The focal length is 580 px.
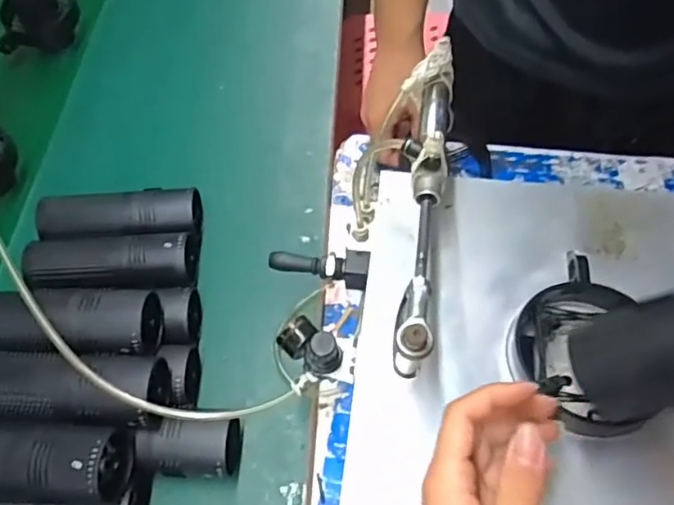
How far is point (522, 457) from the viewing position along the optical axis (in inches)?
11.49

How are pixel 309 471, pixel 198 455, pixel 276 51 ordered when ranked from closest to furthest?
1. pixel 198 455
2. pixel 309 471
3. pixel 276 51

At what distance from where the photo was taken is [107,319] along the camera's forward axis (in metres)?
0.47

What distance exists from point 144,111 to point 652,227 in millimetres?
570

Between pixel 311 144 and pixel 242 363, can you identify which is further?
pixel 311 144

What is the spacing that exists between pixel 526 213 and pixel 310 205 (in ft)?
0.86

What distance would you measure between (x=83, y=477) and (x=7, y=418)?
9.9 cm

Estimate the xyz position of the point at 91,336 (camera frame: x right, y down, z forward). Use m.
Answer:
(-0.202, 0.069, 0.471)

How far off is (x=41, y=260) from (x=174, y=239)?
0.442 feet

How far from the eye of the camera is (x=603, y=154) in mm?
696

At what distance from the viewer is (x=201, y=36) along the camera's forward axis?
79.6cm

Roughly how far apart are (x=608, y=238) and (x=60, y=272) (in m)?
0.49

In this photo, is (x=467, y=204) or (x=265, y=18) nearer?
(x=467, y=204)

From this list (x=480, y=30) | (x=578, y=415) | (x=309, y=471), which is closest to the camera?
(x=578, y=415)

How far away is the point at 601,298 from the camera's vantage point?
0.42 m

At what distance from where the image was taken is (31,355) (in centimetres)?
46.5

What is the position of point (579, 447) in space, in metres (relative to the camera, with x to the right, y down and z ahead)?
(0.151, 0.122, 0.372)

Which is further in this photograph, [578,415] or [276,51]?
[276,51]

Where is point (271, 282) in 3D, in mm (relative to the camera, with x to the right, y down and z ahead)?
(-70, 32, 613)

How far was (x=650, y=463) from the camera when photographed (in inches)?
14.27

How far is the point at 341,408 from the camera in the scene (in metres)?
0.55

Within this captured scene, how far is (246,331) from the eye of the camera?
0.59 metres

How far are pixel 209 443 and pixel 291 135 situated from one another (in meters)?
0.38
